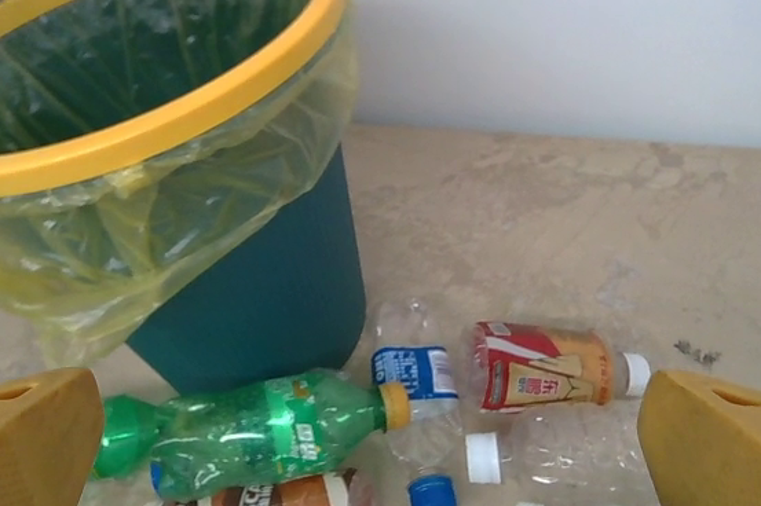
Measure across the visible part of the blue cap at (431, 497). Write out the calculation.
Physical size ≈ 3.0 cm
Endpoints: (411, 503), (455, 492)
Apparent size = √((455 − 411)² + (503 − 492)²) = 45 px
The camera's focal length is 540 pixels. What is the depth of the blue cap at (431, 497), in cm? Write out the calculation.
Distance from the camera = focal length × physical size / apparent size = 540 × 3.0 / 45 = 36.0 cm
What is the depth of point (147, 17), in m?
0.431
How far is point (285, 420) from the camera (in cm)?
33.1
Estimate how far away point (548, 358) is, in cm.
37.4
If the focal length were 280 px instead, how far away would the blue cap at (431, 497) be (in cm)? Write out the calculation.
Distance from the camera = focal length × physical size / apparent size = 280 × 3.0 / 45 = 18.7 cm
